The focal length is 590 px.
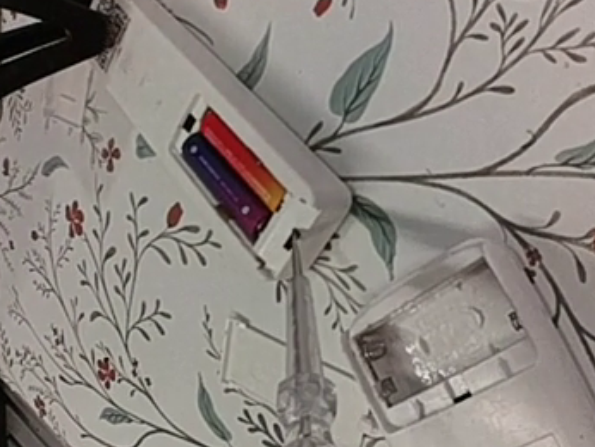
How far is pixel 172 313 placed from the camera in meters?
0.231

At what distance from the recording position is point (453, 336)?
141 mm

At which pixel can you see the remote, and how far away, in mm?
[157,67], 199 mm

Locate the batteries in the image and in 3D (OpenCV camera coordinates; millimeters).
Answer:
(238, 169), at (-18, -16, 177)

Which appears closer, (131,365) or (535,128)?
(535,128)

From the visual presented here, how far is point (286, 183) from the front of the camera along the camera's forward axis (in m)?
0.166

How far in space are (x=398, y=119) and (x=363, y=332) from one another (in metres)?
0.060

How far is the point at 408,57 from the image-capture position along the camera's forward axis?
16.0 cm

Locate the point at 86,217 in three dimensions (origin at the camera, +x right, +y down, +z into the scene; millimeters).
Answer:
(-102, -3, 272)

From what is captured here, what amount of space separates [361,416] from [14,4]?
18.6 cm

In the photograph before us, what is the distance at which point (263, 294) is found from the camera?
0.198 metres

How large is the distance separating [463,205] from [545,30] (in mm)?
51

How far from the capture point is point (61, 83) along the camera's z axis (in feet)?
0.931

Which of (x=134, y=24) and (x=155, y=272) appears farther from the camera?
(x=155, y=272)

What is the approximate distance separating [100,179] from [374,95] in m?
0.150

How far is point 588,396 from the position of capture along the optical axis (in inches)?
4.82

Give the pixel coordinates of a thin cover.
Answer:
(253, 358)

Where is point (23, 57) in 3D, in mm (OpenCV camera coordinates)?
(-106, -64, 203)

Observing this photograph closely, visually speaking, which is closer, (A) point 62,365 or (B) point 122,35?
(B) point 122,35

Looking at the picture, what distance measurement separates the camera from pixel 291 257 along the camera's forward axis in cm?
16.9
